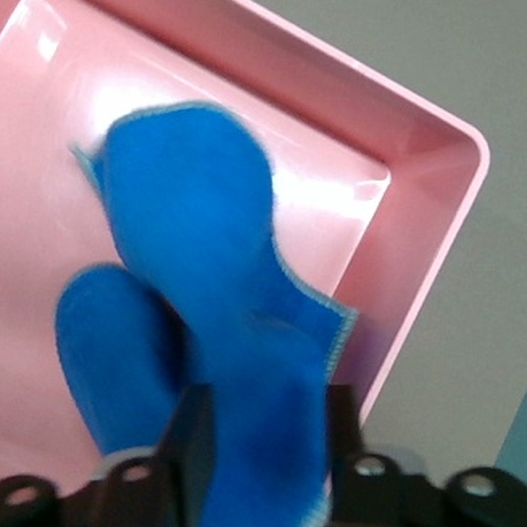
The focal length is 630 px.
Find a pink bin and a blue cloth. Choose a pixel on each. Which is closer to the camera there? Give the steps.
Pink bin: at (8, 20), depth ~ 31.9 cm
Blue cloth: at (205, 305), depth ~ 23.9 cm
Compare the depths: 23.9 < 31.9
Answer: blue cloth
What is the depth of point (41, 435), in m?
0.32
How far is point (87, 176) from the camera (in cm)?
32.3
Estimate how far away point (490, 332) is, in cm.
35.9
